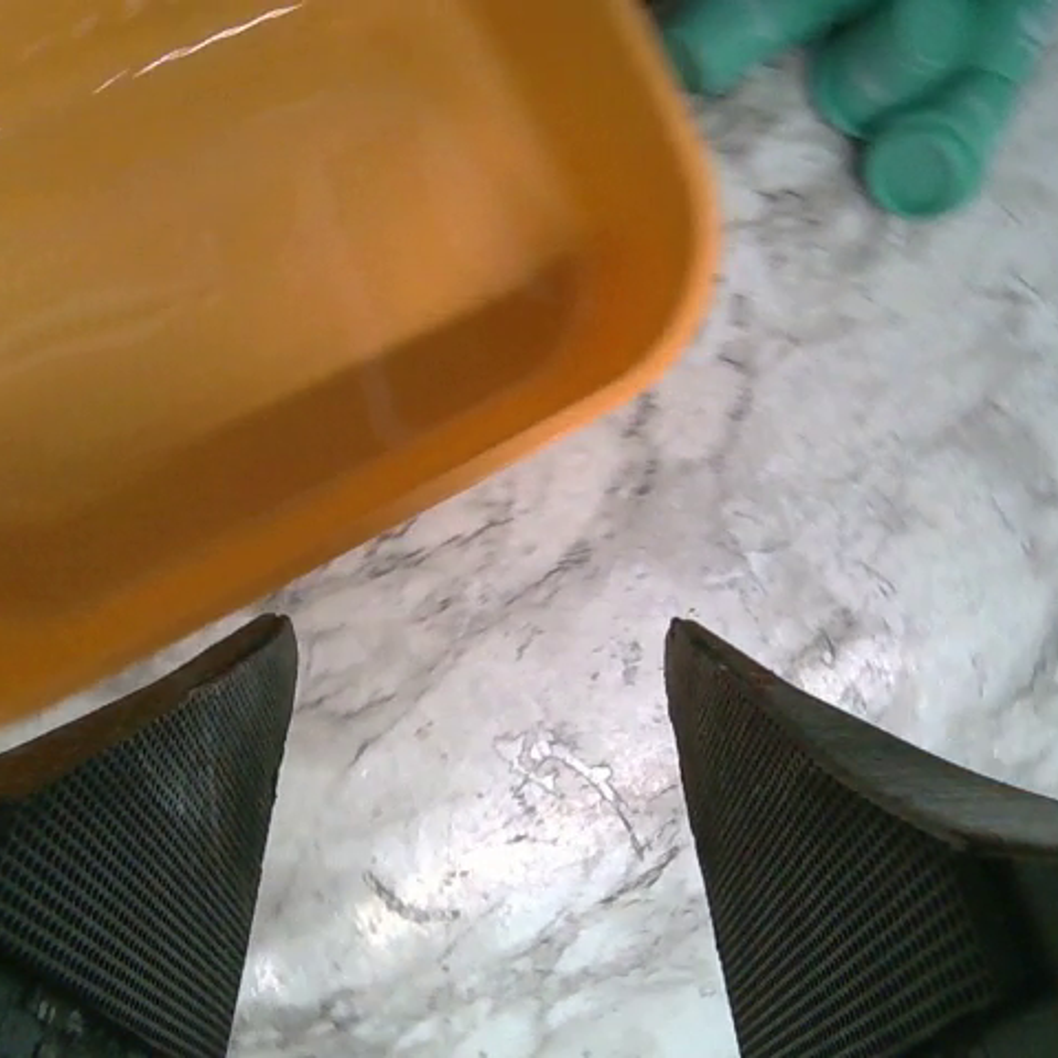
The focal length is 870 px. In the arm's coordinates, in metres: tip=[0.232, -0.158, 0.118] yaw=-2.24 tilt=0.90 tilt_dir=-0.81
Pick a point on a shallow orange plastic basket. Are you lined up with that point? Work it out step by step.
Shallow orange plastic basket: at (170, 296)
Spot straight below the gripper: (400, 595)
Gap right in the picture ≈ -0.066 m
Gap up in the picture ≈ 0.088 m
Picture right, in the arm's axes = (cos(yaw), sin(yaw)) = (cos(-2.24), sin(-2.24)) = (-0.620, -0.784)
Picture up, in the arm's axes = (-sin(yaw), cos(yaw)) = (0.784, -0.620)
Move = gap right * picture right + gap up * picture up = -0.066 * (-0.620, -0.784) + 0.088 * (0.784, -0.620) = (0.110, -0.003) m
New position = tip + move = (0.232, -0.158) + (0.110, -0.003) = (0.342, -0.161) m
Distance to move = sqrt(0.110^2 + (-0.003)^2) = 0.110 m
Lined up (within 0.02 m)? 0.110 >= 0.02, so no
